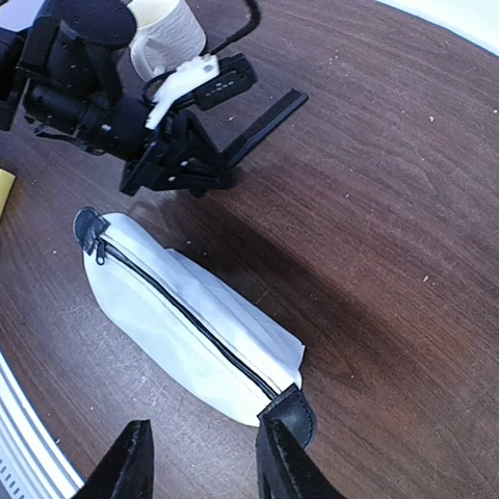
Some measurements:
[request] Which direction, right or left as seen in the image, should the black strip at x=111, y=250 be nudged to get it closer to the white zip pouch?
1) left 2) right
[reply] 2
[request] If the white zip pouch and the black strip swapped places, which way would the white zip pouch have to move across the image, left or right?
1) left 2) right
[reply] 1
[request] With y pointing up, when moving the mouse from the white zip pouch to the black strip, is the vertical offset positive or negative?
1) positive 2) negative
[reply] 1
